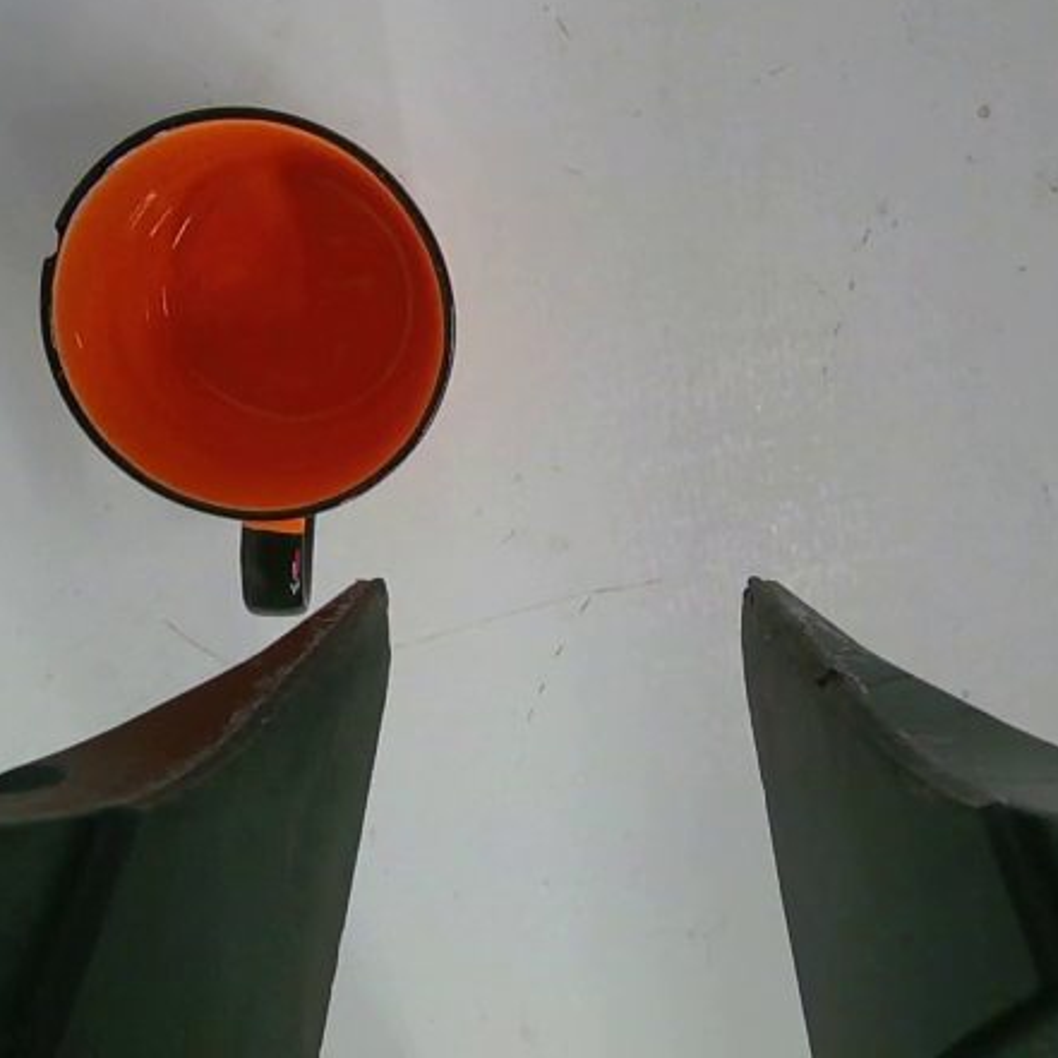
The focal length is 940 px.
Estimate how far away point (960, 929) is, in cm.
6.6
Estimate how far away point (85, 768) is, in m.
0.078
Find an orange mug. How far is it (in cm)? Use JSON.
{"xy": [250, 315], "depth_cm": 27.7}
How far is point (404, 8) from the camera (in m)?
0.270
